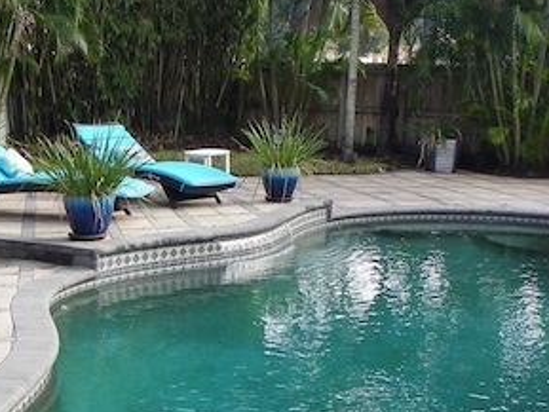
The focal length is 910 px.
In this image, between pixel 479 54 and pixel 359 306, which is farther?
pixel 479 54

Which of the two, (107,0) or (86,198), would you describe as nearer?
(86,198)

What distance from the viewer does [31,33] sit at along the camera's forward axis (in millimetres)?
11729

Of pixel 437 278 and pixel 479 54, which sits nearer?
pixel 437 278

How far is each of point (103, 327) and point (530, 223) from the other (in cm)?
568

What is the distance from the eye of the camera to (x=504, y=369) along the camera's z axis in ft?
17.6

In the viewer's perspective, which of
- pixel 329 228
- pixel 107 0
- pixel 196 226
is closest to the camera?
pixel 196 226

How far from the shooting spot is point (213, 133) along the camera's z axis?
15445mm

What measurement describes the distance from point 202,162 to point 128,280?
4.07 meters

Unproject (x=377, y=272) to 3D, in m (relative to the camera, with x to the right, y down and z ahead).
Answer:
(0.90, 0.59, 7.97)

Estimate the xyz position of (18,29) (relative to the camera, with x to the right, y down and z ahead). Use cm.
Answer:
(-303, -207, 1120)

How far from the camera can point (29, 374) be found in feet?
14.8

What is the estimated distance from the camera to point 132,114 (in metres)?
14.3

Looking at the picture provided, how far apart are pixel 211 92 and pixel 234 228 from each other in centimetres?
737

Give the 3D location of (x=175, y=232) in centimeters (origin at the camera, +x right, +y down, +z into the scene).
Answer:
(-84, 23, 787)

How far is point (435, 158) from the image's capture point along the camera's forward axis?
1402 cm

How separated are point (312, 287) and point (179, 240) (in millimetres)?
1238

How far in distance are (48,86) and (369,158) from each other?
16.9ft

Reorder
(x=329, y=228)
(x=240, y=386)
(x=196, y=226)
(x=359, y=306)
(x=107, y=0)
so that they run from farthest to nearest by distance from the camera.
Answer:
1. (x=107, y=0)
2. (x=329, y=228)
3. (x=196, y=226)
4. (x=359, y=306)
5. (x=240, y=386)

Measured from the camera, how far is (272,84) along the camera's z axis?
15.1 metres

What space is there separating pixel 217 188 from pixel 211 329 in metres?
3.46

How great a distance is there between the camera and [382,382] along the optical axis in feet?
16.7

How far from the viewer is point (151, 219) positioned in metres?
8.72
